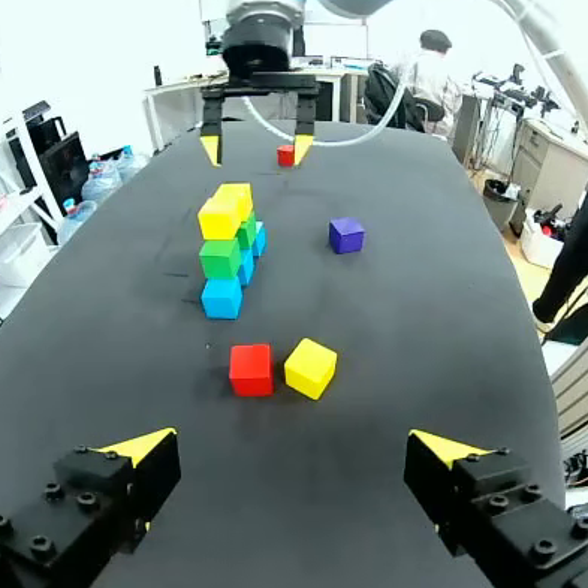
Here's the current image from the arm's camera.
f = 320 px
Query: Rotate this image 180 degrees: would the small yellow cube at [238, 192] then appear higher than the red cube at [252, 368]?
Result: no
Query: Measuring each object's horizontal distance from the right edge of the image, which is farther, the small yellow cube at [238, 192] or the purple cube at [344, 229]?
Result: the small yellow cube
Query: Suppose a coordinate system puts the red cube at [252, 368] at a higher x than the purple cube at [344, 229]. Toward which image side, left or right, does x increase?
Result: left
